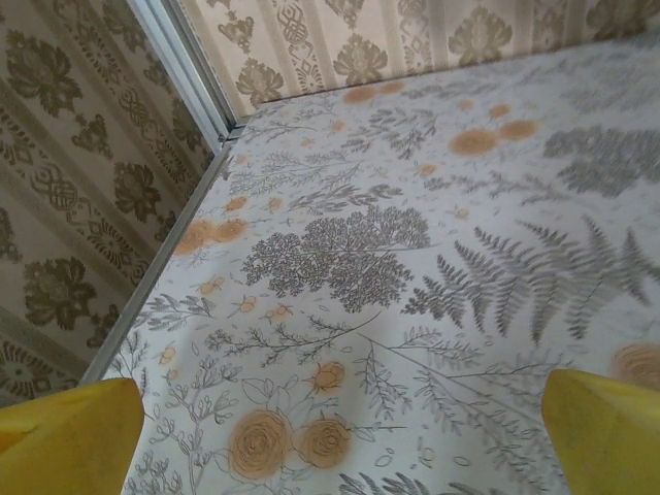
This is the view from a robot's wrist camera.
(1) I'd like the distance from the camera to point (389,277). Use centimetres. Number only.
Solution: 29.2
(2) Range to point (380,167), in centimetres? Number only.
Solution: 38.4
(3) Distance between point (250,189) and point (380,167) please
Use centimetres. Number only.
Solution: 13.7
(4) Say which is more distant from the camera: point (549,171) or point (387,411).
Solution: point (549,171)
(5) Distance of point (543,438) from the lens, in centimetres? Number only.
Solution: 19.7
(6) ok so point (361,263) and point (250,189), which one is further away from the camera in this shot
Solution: point (250,189)
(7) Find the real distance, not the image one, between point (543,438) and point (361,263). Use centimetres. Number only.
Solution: 16.2
